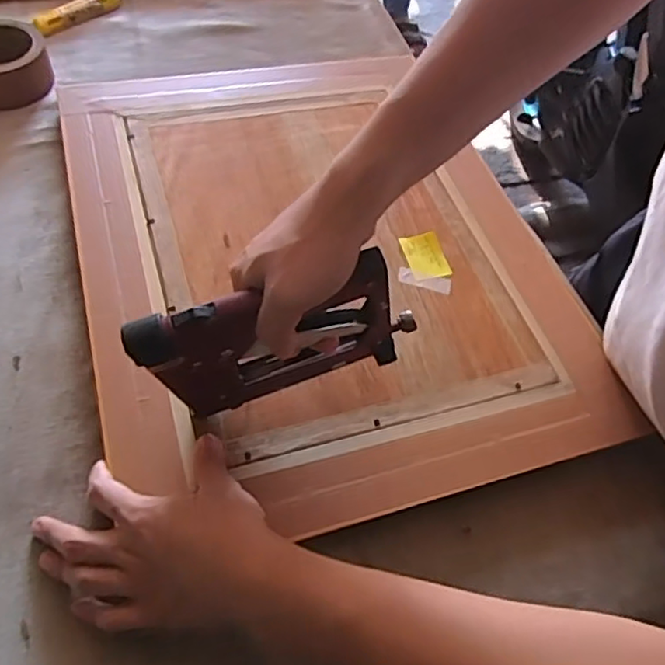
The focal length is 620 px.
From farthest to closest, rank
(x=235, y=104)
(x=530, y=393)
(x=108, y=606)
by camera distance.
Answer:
(x=235, y=104)
(x=530, y=393)
(x=108, y=606)

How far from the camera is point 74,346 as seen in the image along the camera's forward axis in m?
0.513

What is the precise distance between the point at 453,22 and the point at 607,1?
0.263 feet

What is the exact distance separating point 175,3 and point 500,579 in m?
0.783

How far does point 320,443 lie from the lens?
0.477m

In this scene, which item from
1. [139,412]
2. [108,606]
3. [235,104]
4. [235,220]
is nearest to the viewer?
[108,606]

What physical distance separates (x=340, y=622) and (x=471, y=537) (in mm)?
170

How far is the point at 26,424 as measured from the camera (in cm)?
47.0

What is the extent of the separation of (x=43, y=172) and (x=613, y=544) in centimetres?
60.9

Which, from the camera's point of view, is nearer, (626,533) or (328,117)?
(626,533)

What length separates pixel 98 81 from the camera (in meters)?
0.687

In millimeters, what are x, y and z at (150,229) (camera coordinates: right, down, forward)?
(-169, -96, 567)

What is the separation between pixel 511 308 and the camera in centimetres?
57.2

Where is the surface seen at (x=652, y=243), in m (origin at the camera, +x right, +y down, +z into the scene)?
(0.206, -0.058, 0.402)

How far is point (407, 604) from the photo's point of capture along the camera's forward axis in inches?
12.93

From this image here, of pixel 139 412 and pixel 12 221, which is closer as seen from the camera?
pixel 139 412

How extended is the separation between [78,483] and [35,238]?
24.4 cm

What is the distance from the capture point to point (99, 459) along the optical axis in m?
0.459

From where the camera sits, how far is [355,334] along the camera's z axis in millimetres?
439

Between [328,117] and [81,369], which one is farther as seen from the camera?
[328,117]

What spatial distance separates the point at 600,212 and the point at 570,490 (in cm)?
142.2

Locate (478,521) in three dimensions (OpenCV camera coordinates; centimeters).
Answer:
(10.9, 14.0, 47.5)

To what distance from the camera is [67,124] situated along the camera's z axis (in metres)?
0.626
